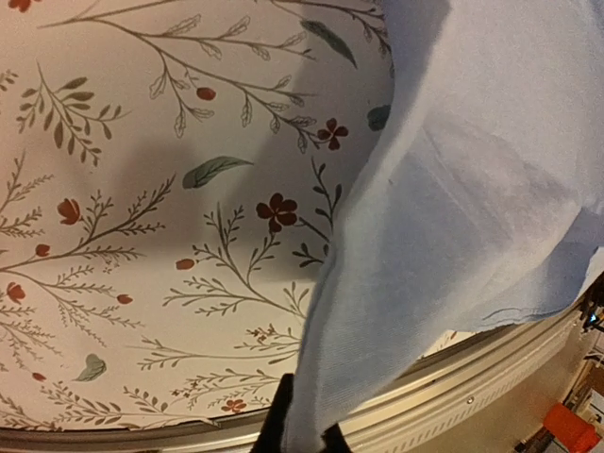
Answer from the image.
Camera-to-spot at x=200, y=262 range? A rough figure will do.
15 cm
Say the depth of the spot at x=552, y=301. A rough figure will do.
27 cm
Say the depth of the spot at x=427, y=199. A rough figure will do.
17 cm
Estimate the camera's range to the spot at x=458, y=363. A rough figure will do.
26 cm
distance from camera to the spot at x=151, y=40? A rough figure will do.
11 cm
